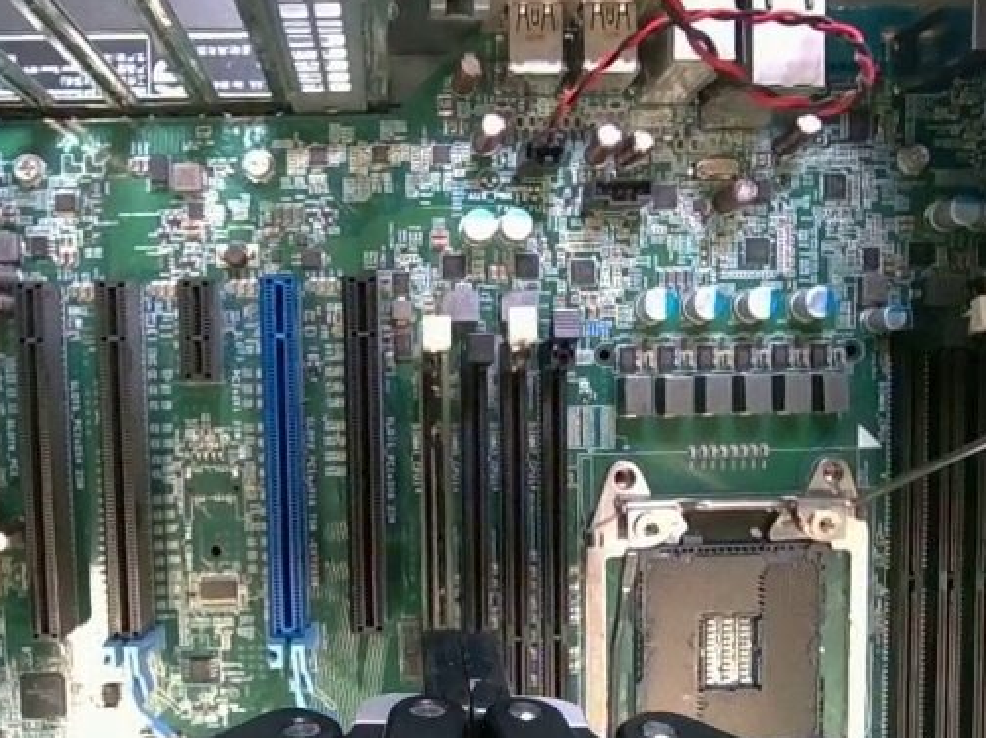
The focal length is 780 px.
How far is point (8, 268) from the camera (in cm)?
19.5
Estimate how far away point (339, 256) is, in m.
0.201
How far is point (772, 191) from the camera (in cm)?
20.2
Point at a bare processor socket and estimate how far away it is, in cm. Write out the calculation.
Location: (733, 646)
Opposite edges: (587, 622), (869, 617)
Size in the image = sqrt((869 - 587)**2 + (622 - 617)**2) = 282 px
Actual size ~ 7.7 cm
Depth = focal length * actual size / size in the image = 780 * 7.7 / 282 = 21.3 cm
